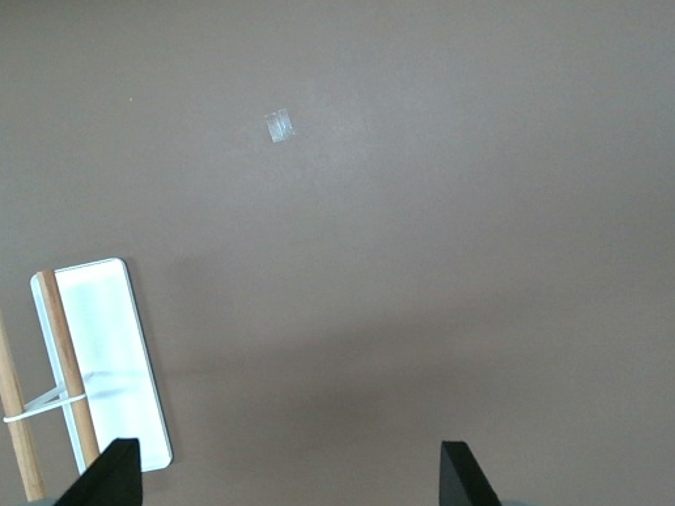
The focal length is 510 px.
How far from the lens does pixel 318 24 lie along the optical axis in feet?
1.720

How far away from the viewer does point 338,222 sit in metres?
0.539

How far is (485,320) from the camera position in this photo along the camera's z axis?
0.545 meters

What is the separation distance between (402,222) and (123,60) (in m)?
0.341

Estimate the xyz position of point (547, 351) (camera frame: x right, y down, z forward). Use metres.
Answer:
(0.225, 0.105, 0.547)

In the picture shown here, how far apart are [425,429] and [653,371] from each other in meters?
0.251

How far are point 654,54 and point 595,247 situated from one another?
0.204 meters

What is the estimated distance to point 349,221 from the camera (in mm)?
539

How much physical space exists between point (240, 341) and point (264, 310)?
4.5 cm

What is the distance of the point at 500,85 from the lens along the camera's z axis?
1.729ft

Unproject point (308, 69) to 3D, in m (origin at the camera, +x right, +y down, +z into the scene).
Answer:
(-0.031, -0.190, 0.528)

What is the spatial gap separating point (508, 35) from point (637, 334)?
342 millimetres

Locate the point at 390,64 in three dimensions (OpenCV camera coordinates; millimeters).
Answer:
(54, -195, 527)

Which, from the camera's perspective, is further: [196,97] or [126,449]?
[196,97]

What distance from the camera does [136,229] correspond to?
0.542m

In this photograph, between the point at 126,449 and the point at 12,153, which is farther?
the point at 12,153

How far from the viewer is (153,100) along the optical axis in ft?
1.745

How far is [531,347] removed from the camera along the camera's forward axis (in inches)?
21.52

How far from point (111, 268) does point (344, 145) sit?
0.283m

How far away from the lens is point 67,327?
1.476 ft

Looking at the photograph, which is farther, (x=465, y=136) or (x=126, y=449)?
(x=465, y=136)
